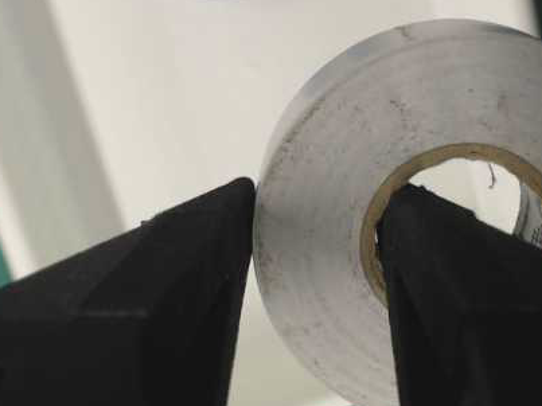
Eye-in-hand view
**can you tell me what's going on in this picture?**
two black gripper fingers are holding a scuffed, light grey roll of tape by its side, over a blurry pale background.

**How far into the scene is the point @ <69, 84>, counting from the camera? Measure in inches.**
roughly 14.4 in

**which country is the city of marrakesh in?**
morocco

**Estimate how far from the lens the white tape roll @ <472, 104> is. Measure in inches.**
roughly 5.3 in

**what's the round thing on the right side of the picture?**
it's a roll of white or greyish tape with a brown cardboard core.

